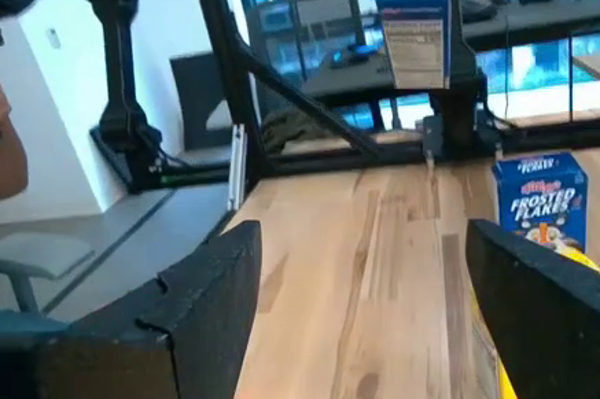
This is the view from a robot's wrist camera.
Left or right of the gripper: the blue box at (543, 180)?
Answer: Right
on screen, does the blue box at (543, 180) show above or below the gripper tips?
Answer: Above
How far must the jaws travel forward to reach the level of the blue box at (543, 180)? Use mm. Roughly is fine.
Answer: Around 258 mm
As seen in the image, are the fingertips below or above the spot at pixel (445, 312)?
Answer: Above
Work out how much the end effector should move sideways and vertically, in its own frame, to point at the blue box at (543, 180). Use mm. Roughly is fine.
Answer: Right: 175 mm, down: 94 mm
